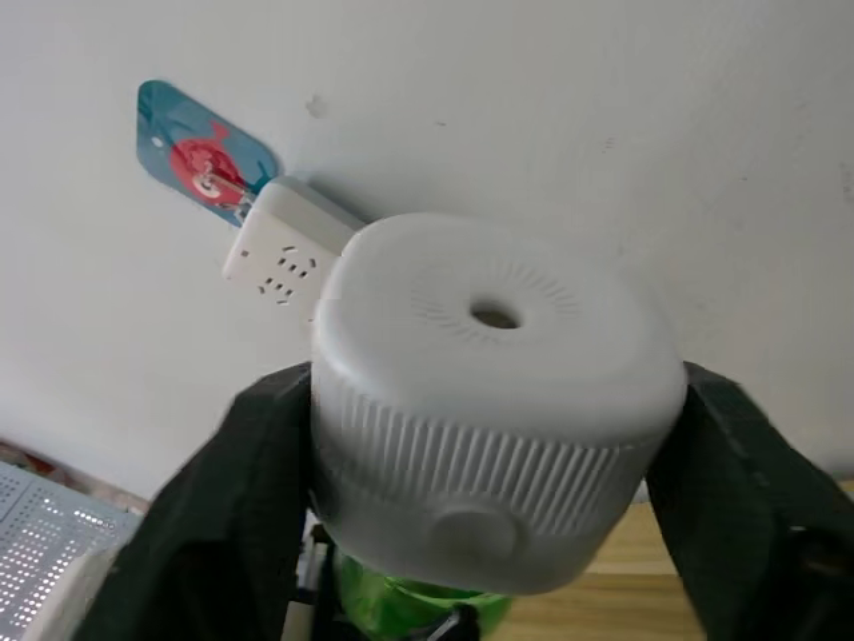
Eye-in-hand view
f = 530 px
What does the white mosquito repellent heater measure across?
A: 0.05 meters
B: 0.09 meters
A
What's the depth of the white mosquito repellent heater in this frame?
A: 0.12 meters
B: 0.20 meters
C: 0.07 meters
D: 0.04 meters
C
